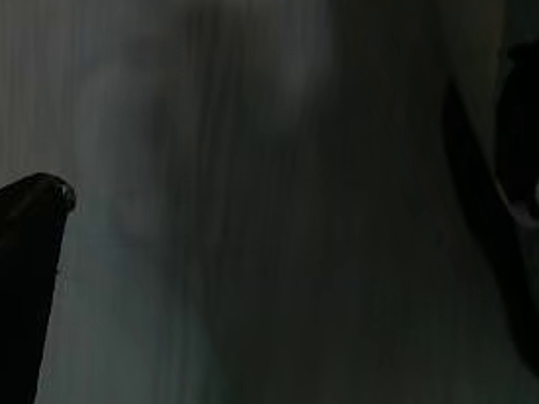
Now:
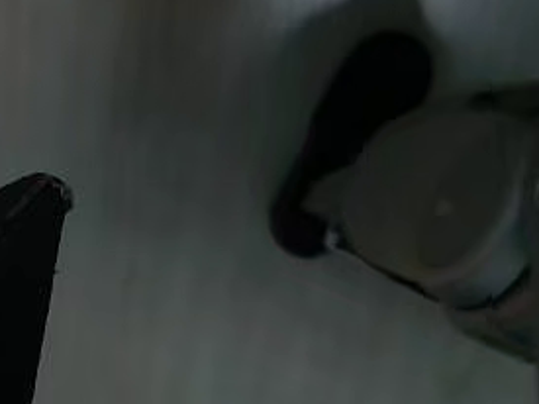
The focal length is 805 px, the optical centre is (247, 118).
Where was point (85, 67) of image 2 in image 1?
hidden
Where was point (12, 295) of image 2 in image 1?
on the gripper
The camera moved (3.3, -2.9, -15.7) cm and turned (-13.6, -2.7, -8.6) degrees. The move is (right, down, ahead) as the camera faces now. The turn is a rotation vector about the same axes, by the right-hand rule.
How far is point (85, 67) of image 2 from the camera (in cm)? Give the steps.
Match in image 1: hidden, so can't triangulate
Depth by eye ≈ 61.5 cm
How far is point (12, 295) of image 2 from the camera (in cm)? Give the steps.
Match in image 1: it moves with the camera, so can't triangulate
Depth by eye ≈ 9.0 cm
